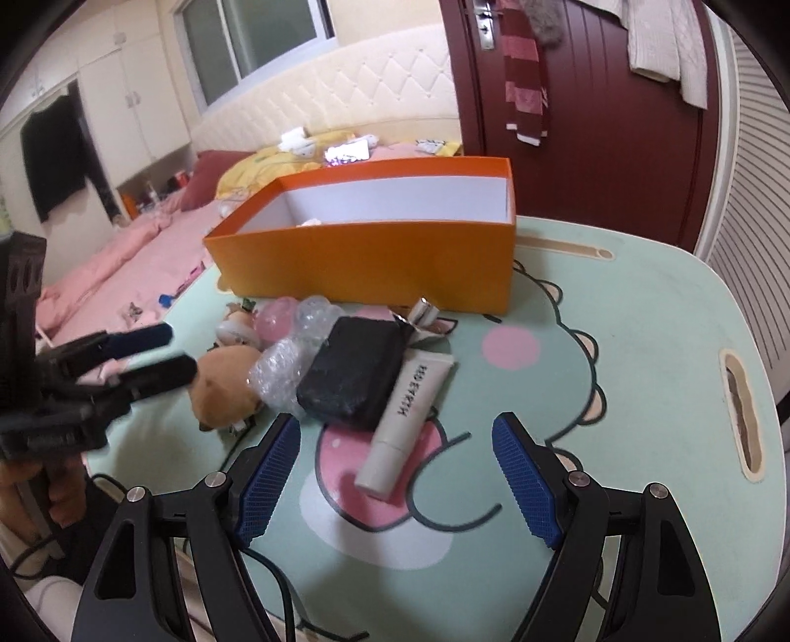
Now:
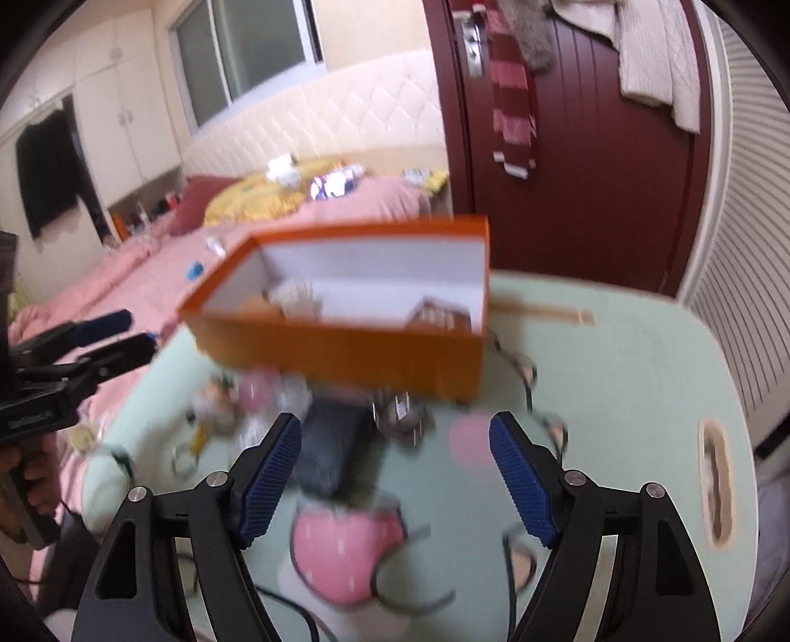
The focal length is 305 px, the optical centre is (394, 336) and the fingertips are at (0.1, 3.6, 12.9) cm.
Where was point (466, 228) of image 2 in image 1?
[489, 165]
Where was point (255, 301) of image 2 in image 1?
[282, 227]
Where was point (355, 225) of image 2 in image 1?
[379, 164]
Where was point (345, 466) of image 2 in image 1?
[372, 384]
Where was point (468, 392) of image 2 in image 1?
[498, 306]
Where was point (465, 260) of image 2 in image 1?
[490, 192]
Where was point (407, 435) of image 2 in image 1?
[438, 343]
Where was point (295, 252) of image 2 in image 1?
[319, 191]
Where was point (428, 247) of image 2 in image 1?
[451, 182]
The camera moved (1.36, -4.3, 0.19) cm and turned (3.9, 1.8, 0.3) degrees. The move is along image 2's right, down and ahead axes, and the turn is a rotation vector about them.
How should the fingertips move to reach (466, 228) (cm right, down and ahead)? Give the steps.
Same point in image 1: (489, 165)
Lens distortion: too large to triangulate
Depth ≈ 23.0 cm
Right of the camera ≈ 5.8 cm
Down from the camera ≈ -8.6 cm
From the fingertips = (right, down, depth) − fingertips = (5.8, -8.6, 23.0) − (0.1, 3.6, 12.9) = (5.7, -12.2, 10.1) cm
Would the fingertips close on that exact spot? no
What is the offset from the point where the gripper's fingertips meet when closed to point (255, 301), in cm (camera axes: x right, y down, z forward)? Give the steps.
Same point in image 1: (282, 227)
Lens distortion: too large to triangulate
Depth ≈ 23.4 cm
Right of the camera ≈ -11.6 cm
Down from the camera ≈ -2.9 cm
From the fingertips = (right, down, depth) − fingertips = (-11.6, -2.9, 23.4) − (0.1, 3.6, 12.9) = (-11.7, -6.5, 10.5) cm
Would the fingertips close on that exact spot? no
